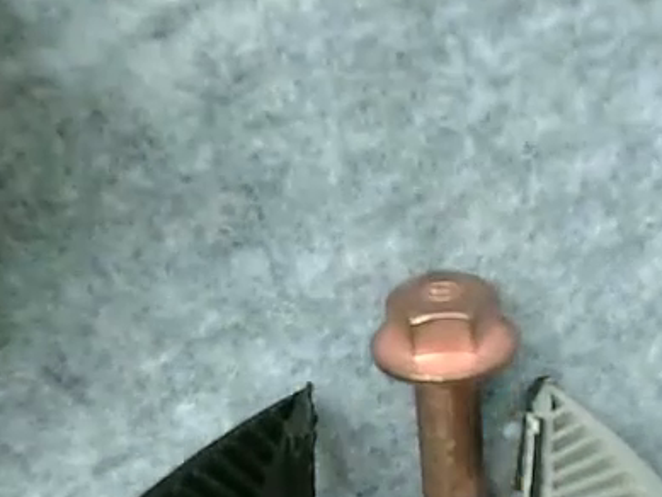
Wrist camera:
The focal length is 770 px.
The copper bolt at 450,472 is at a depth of 4.4 inches.
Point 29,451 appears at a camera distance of 4.9 inches.
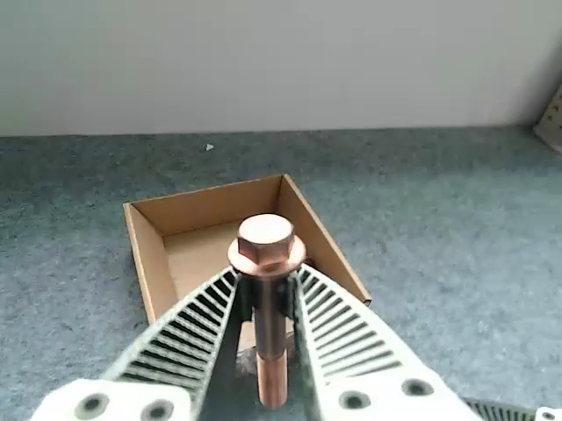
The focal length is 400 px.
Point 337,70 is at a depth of 18.9 inches.
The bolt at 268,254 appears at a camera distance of 4.4 inches.
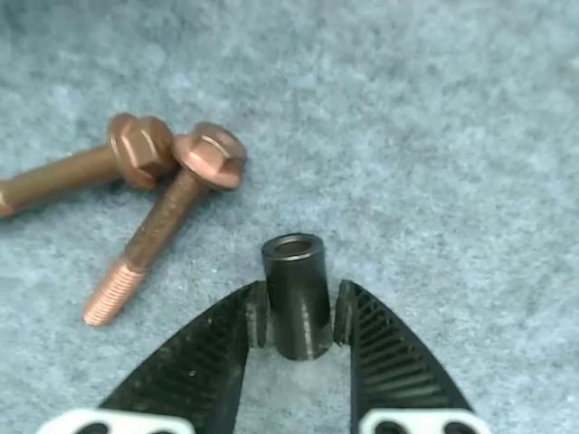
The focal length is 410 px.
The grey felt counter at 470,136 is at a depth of 4.3 inches.
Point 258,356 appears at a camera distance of 5.4 inches.
